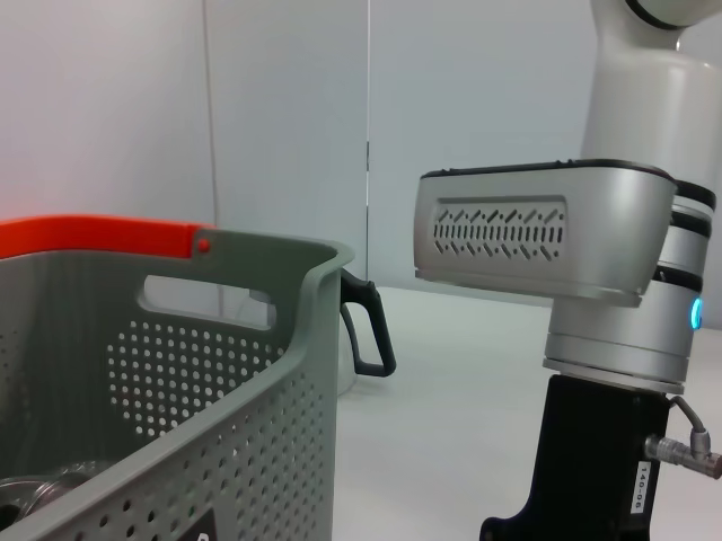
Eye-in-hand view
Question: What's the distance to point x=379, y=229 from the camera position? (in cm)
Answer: 99

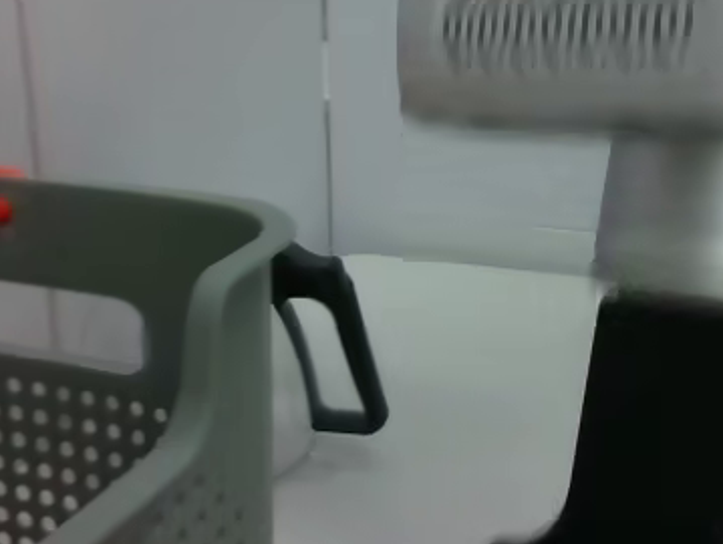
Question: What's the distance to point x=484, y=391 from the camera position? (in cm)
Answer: 71

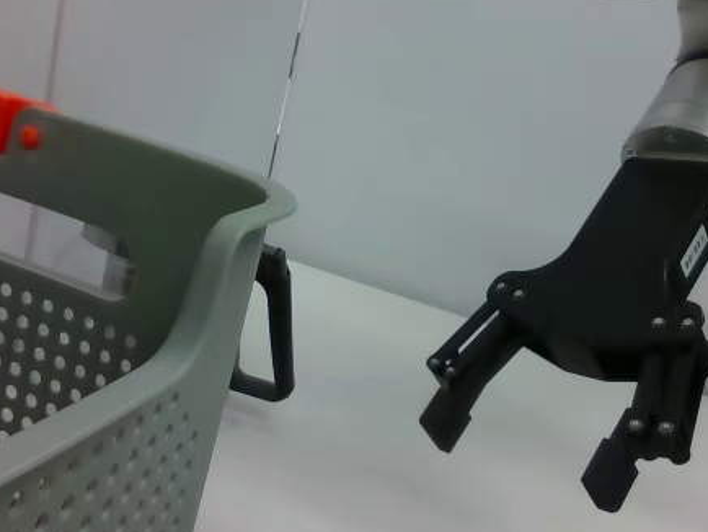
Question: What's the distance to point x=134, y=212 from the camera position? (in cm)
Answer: 36

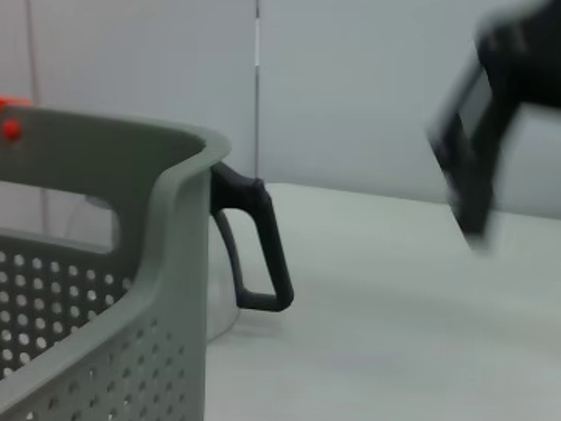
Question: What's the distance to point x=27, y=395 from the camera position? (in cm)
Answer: 25

